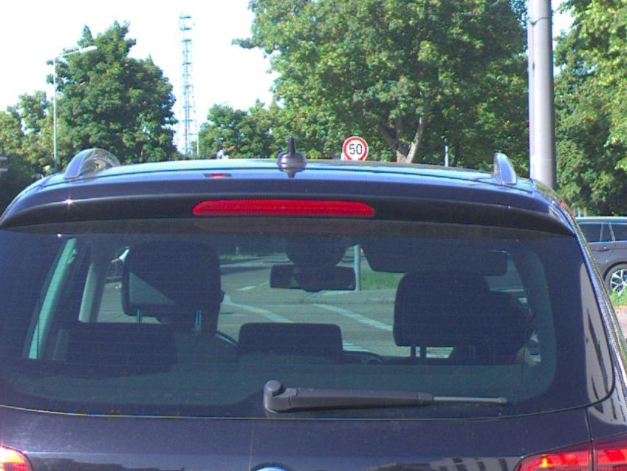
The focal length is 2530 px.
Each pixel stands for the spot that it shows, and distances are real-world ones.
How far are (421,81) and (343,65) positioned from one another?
219 centimetres

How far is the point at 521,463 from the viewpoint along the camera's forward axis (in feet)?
15.8

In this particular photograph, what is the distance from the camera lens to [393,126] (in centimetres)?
6867

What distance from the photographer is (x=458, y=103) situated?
6929 centimetres

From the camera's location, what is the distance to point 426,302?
476 cm

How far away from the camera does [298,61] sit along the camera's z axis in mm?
67627

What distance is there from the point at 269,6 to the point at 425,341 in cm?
6565

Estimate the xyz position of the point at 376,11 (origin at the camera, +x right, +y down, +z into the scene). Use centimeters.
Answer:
(167, -596, 6785)

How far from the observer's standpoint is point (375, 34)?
6710cm

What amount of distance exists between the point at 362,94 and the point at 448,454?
209 feet

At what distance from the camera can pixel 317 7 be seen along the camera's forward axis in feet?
232

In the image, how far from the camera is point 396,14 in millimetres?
66611

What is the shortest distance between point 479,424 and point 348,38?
6328 cm

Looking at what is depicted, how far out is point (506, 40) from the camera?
68.3 meters

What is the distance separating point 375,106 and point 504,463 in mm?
67428

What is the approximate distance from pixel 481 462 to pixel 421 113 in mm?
65084

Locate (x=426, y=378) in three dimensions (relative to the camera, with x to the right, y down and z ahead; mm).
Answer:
(211, 266, 4739)

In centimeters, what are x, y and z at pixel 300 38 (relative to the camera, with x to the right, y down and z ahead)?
(-34, -520, 6722)
